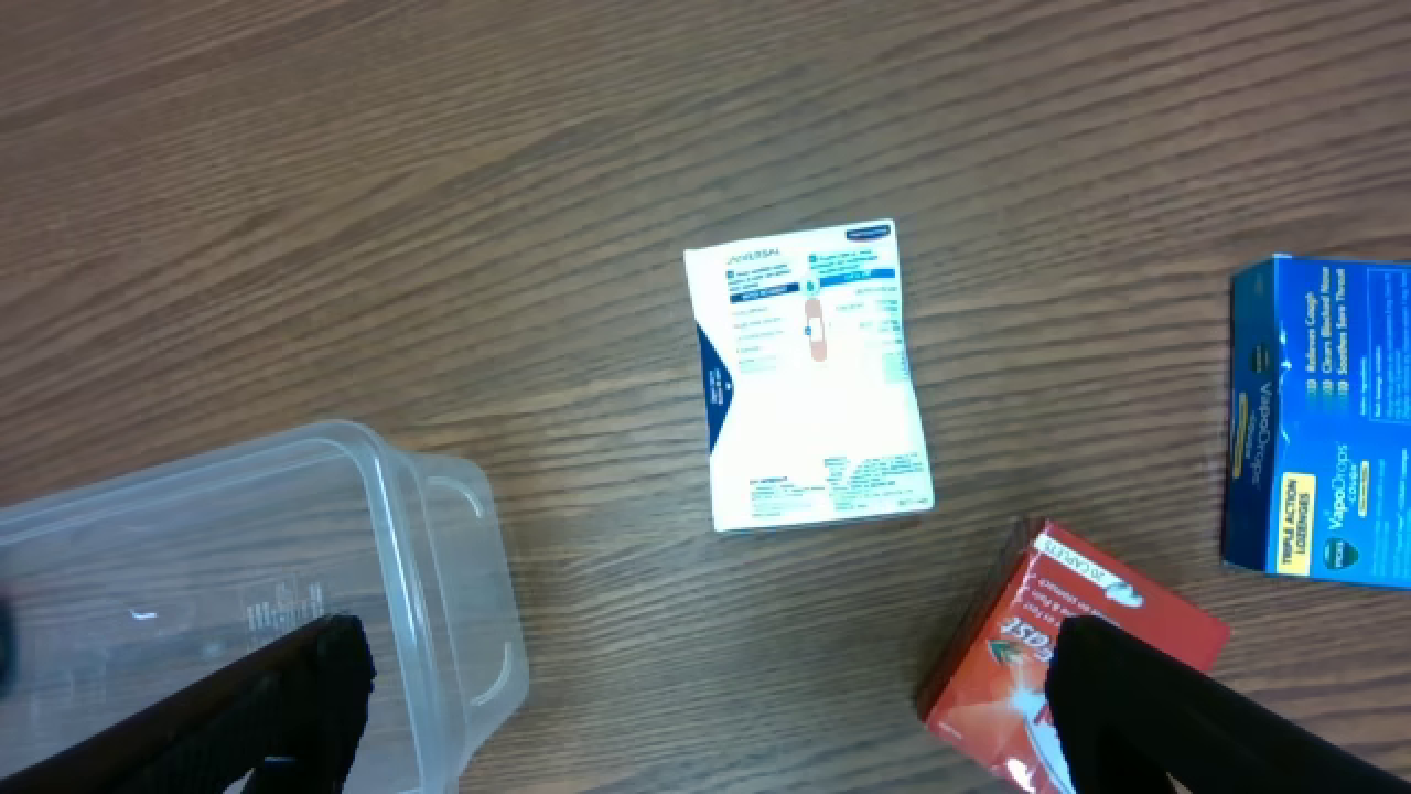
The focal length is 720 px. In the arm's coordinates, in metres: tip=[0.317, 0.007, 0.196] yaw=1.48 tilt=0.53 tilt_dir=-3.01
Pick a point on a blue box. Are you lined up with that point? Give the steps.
Blue box: at (1319, 312)
Spot straight below the gripper: (759, 531)
Error right in the image ≈ 0.197 m
Error up in the image ≈ 0.079 m
Image right, in the arm's axes = (cos(yaw), sin(yaw)) = (cos(1.48), sin(1.48)) = (0.091, 0.996)
Image up, in the arm's axes = (-sin(yaw), cos(yaw)) = (-0.996, 0.091)
Move = error right × image right + error up × image up = 0.197 × (0.091, 0.996) + 0.079 × (-0.996, 0.091) = (-0.061, 0.203) m
Target = tip + move = (0.317, 0.007) + (-0.061, 0.203) = (0.256, 0.210) m
Distance to move = √((-0.061)² + 0.203²) = 0.212 m
Lined up (within 0.02 m)? 0.212 ≥ 0.02, so no
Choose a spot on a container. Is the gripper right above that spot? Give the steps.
Container: at (173, 563)
Spot straight below the gripper: (759, 531)
Error right in the image ≈ -0.281 m
Error up in the image ≈ -0.027 m
Image right, in the arm's axes = (cos(yaw), sin(yaw)) = (cos(1.48), sin(1.48)) = (0.091, 0.996)
Image up, in the arm's axes = (-sin(yaw), cos(yaw)) = (-0.996, 0.091)
Move = error right × image right + error up × image up = -0.281 × (0.091, 0.996) + (-0.027) × (-0.996, 0.091) = (0.001, -0.282) m
Target = tip + move = (0.317, 0.007) + (0.001, -0.282) = (0.318, -0.275) m
Distance to move = √(0.001² + (-0.282)²) = 0.282 m
Lined up (within 0.02 m)? 0.282 ≥ 0.02, so no
